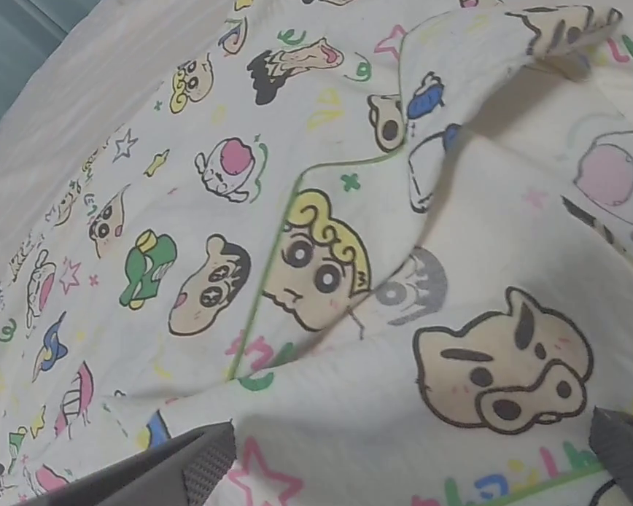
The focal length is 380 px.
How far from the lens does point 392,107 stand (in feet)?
0.468

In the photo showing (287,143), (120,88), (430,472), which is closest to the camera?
(430,472)

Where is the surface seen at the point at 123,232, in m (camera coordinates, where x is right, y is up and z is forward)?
(-0.130, 0.013, 0.247)

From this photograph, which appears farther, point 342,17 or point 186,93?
point 186,93

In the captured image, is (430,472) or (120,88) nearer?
(430,472)

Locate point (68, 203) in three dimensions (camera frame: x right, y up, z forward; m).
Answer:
(-0.219, 0.041, 0.311)

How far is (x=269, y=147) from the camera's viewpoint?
0.190 m

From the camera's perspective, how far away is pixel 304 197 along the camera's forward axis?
0.137 m

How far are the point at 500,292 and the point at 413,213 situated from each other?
41 millimetres

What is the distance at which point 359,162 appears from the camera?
0.475 ft

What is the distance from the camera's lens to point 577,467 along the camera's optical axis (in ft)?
0.231

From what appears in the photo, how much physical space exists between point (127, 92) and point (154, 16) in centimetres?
18.5

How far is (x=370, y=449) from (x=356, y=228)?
0.237ft

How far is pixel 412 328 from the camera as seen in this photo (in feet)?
0.332

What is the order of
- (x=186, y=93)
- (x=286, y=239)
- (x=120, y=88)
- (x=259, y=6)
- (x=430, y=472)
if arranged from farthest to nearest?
1. (x=120, y=88)
2. (x=186, y=93)
3. (x=259, y=6)
4. (x=286, y=239)
5. (x=430, y=472)

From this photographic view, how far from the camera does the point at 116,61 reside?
18.13 inches

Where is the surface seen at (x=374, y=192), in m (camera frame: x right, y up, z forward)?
(0.021, 0.022, 0.138)

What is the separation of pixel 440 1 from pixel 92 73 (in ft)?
1.855

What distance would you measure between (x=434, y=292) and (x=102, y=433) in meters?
0.145

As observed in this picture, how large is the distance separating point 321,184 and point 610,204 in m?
0.100

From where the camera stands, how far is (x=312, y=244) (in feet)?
0.426

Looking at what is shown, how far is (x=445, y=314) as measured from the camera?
0.103m

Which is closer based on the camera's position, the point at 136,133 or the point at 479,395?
the point at 479,395
